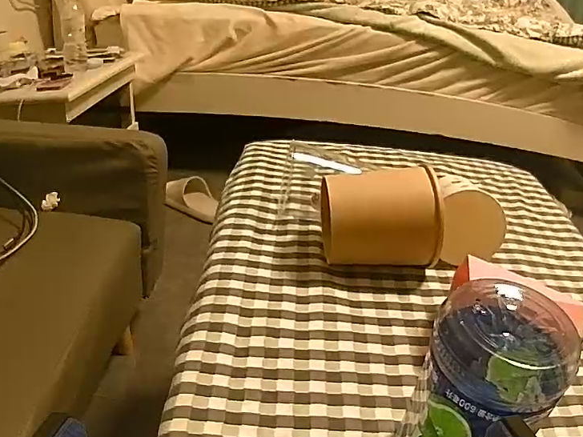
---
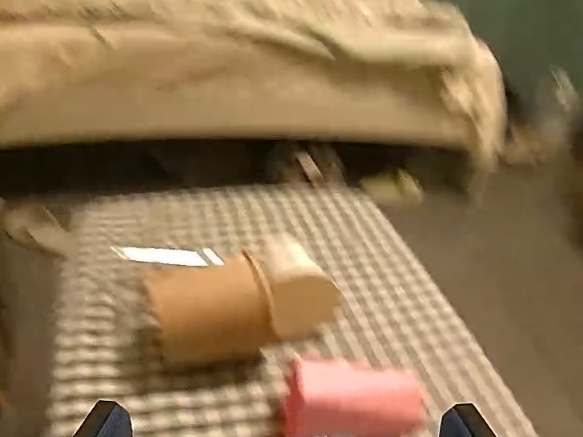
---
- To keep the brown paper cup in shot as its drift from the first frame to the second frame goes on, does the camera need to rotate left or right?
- Left
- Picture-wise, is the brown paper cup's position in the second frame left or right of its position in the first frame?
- Left
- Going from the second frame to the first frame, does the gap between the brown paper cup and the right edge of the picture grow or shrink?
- Shrink
